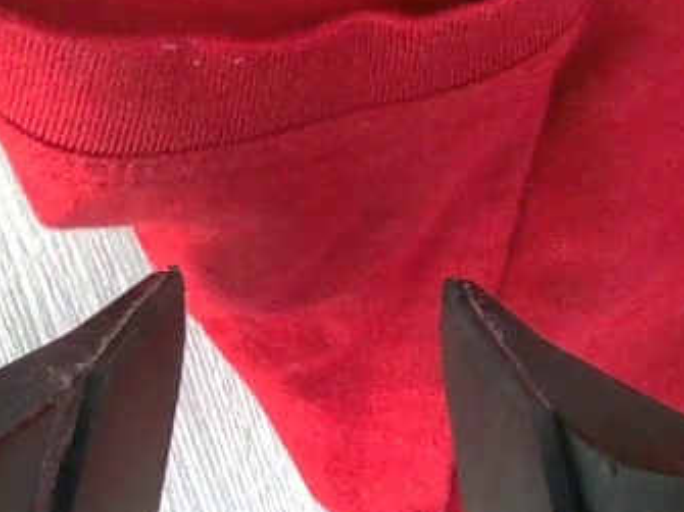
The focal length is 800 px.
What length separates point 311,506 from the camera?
244 millimetres

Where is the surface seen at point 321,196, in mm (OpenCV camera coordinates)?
(-4, -10, 135)

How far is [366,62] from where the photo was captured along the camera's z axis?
110mm

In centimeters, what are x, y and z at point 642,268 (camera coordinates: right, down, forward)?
(6.2, 0.2, 16.8)

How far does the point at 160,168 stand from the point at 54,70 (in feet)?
0.066

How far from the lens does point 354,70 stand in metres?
0.110

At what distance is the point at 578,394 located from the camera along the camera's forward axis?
9.2 cm

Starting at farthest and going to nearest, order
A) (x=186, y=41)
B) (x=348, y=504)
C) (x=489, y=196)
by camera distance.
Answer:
(x=348, y=504)
(x=489, y=196)
(x=186, y=41)

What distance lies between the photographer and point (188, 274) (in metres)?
0.160

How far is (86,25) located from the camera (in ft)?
0.325

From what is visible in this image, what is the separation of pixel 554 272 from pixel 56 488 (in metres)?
0.116

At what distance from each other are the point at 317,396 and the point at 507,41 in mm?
102

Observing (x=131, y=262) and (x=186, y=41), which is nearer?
(x=186, y=41)

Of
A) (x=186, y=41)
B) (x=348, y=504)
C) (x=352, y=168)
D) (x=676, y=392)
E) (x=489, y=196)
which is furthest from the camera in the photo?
(x=348, y=504)

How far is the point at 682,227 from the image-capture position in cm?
16.5

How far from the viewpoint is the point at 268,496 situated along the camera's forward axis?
0.810 ft

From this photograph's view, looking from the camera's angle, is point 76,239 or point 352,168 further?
point 76,239

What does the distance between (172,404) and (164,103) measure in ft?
0.202

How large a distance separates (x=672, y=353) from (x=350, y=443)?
0.077 metres

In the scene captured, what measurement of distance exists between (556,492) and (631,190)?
0.317 feet

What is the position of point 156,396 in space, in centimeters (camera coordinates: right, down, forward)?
(-2.9, 2.2, 12.6)

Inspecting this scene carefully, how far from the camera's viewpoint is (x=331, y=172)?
0.422 ft

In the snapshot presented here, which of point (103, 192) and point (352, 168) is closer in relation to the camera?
point (103, 192)
